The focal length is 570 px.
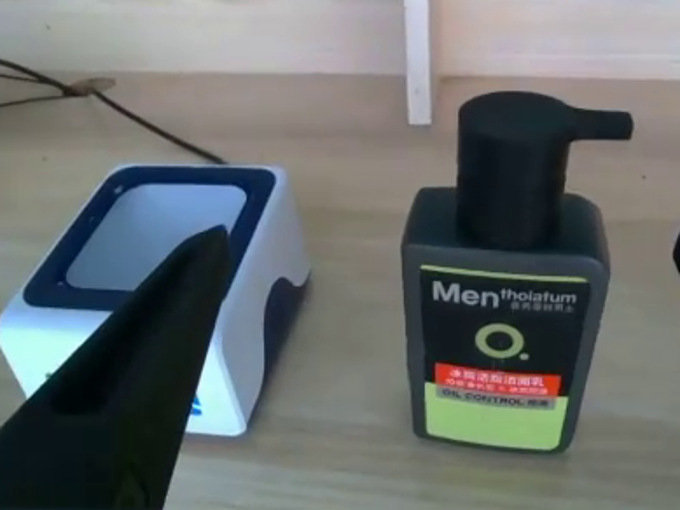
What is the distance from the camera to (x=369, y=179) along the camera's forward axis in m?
0.378

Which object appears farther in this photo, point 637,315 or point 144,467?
point 637,315

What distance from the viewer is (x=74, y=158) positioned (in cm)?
45.6

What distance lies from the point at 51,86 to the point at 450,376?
537 mm

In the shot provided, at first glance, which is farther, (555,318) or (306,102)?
(306,102)

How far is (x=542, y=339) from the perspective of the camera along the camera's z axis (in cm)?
17.2

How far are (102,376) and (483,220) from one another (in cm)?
10.5

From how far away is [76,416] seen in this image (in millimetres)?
79

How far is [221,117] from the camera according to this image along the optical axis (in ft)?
1.582

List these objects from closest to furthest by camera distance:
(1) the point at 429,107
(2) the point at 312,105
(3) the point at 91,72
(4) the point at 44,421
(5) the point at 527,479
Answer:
(4) the point at 44,421 < (5) the point at 527,479 < (1) the point at 429,107 < (2) the point at 312,105 < (3) the point at 91,72

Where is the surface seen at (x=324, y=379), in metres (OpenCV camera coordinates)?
(-0.006, 0.055, 0.252)

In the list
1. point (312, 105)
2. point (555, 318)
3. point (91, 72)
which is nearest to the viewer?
point (555, 318)

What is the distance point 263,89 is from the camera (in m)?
0.514

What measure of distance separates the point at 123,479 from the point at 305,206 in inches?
11.51

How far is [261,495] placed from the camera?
213 mm

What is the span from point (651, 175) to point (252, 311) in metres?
0.262

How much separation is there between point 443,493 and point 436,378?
0.144 ft

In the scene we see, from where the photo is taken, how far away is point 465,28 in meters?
0.459

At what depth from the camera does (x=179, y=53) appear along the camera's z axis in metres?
0.557

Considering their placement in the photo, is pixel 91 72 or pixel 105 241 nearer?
pixel 105 241

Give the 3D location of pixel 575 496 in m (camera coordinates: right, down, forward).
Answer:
(0.083, 0.086, 0.191)

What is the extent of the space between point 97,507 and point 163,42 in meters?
0.551

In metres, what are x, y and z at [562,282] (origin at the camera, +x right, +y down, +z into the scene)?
(0.064, 0.008, 0.157)
